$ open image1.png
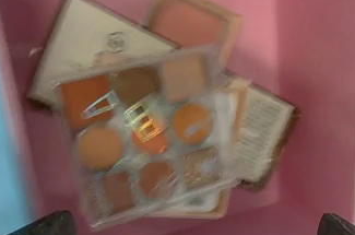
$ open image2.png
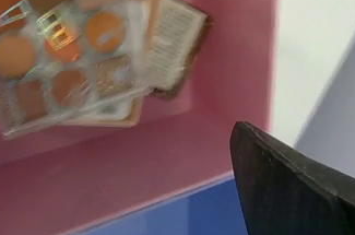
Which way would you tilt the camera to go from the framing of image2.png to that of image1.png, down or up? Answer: Up
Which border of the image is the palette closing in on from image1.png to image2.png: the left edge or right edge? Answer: Left edge
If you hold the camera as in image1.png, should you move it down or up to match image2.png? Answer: Down
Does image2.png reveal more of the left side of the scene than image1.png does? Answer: No
